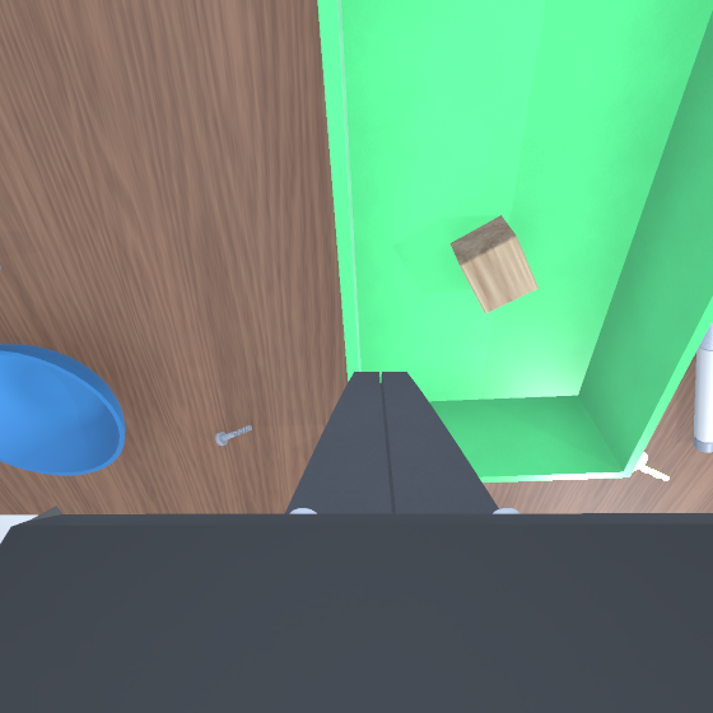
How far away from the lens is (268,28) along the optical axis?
0.580 ft

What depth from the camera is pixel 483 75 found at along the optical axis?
0.606ft

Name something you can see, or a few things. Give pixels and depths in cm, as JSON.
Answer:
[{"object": "bin", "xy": [574, 191], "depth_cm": 21.4}, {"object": "block", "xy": [494, 264], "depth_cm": 20.8}, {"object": "bowl", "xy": [56, 413], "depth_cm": 30.1}, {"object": "marker", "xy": [704, 395], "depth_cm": 28.5}, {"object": "bolt", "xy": [225, 437], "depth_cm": 31.4}]

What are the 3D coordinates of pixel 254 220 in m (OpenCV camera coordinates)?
(-0.052, -0.069, 0.225)

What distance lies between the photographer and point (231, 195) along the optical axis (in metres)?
0.217

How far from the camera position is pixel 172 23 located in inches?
6.91

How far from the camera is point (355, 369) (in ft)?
0.657

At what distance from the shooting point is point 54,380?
11.14 inches

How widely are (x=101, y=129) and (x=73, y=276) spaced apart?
0.084 m

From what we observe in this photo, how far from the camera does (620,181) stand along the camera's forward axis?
211mm

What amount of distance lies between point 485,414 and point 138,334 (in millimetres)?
222

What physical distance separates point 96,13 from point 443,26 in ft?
0.447

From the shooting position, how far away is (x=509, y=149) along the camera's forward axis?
202 mm

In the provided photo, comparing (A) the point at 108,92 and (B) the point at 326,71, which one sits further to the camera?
(A) the point at 108,92

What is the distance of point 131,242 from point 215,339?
70 mm

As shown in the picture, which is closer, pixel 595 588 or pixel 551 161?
pixel 595 588

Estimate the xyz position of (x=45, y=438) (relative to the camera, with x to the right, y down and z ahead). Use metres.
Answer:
(-0.213, 0.056, 0.303)

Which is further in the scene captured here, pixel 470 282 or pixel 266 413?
pixel 266 413
